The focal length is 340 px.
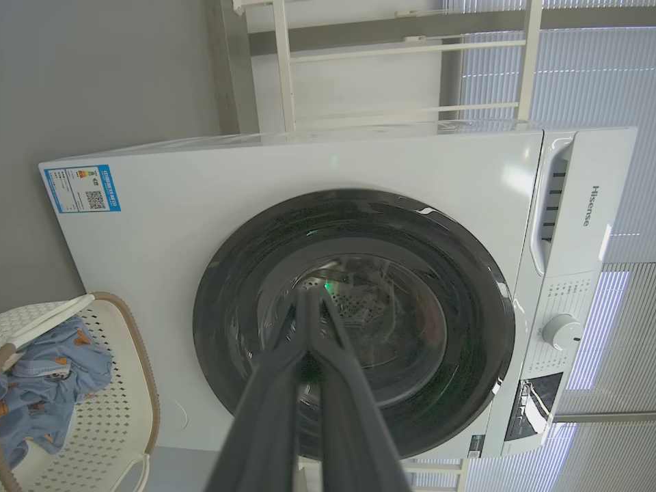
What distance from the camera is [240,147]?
41.6 cm

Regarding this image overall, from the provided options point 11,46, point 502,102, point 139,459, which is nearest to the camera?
point 11,46

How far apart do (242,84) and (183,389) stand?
2.486 feet

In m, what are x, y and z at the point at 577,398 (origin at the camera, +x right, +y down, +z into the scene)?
(1.095, 0.670, 1.519)

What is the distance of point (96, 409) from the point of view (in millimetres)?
503

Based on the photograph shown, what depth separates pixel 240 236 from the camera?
430 mm

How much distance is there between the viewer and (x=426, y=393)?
537 millimetres

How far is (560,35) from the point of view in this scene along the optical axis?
1.057 meters

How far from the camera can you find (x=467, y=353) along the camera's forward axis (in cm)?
49.6

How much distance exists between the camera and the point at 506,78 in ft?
3.350

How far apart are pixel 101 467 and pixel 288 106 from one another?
85.2 cm

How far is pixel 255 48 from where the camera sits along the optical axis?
3.240 ft

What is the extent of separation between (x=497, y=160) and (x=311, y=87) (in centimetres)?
78.9

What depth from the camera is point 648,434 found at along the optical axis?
155.4 centimetres

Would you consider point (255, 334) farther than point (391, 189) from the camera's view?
Yes

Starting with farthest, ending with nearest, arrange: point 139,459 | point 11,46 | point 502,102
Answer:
point 502,102 > point 139,459 > point 11,46

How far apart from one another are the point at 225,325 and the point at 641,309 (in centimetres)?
162.4

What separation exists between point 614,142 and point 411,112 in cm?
72.9

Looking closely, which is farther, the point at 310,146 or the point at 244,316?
the point at 244,316

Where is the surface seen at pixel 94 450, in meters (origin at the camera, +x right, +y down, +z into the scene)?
(-0.338, 0.297, 0.477)

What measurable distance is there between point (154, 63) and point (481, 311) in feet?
2.582

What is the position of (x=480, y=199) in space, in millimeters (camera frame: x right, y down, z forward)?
(185, -57, 421)
